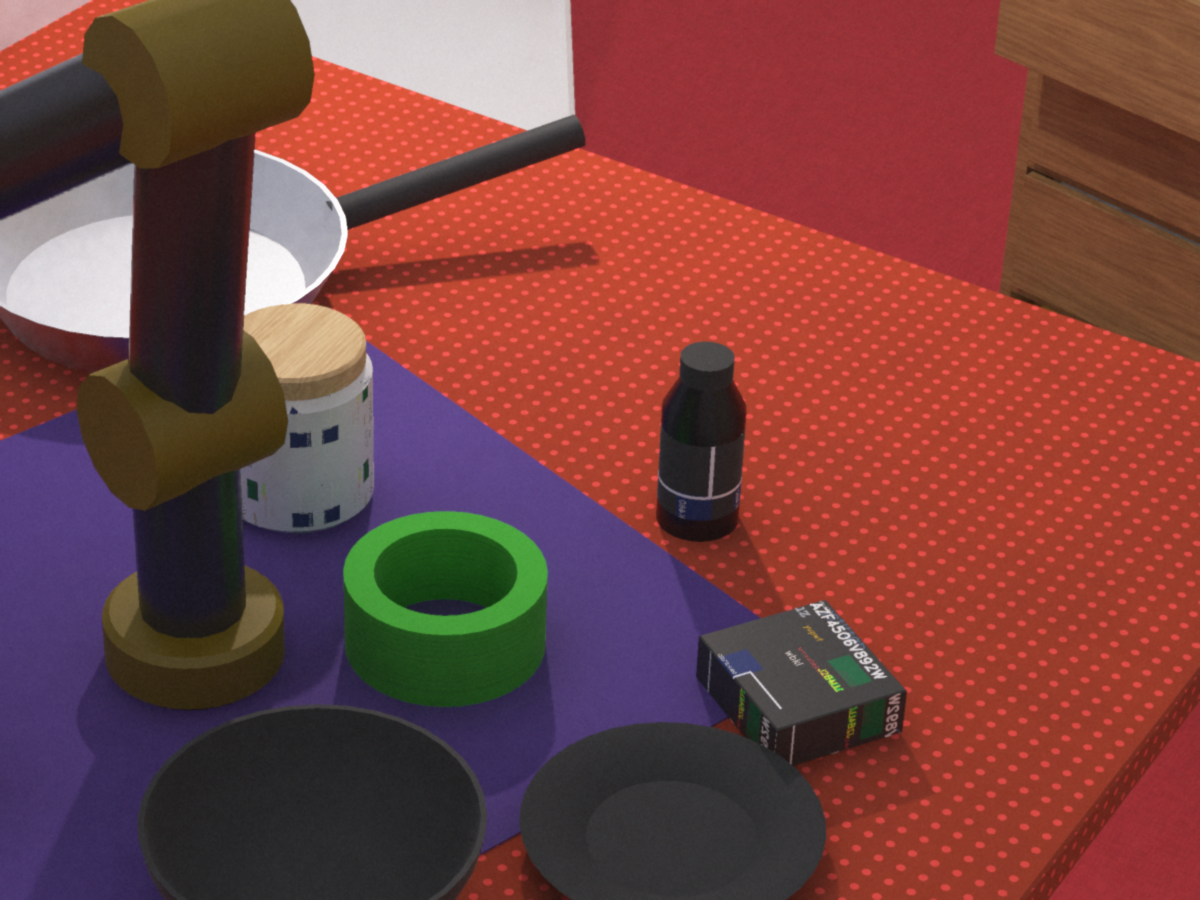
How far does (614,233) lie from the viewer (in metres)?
1.993

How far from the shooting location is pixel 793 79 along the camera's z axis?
3.960 metres

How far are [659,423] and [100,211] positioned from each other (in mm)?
417

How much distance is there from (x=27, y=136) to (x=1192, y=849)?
1.666 meters

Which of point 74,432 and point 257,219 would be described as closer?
point 74,432

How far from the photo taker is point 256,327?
1.689 meters

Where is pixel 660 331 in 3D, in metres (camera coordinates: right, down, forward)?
(0.038, -0.074, 1.897)

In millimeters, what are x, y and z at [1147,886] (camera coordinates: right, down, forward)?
(491, 391, 2724)

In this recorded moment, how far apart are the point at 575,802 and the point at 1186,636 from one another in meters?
0.370

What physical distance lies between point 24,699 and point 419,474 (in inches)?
11.33

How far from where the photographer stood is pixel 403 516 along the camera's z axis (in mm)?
1727

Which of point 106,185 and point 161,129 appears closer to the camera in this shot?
point 161,129

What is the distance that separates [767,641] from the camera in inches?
62.90

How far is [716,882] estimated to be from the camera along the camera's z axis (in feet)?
4.863

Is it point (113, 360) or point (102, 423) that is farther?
point (113, 360)

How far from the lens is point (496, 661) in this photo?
1.583 metres

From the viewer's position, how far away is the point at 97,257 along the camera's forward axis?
76.26 inches
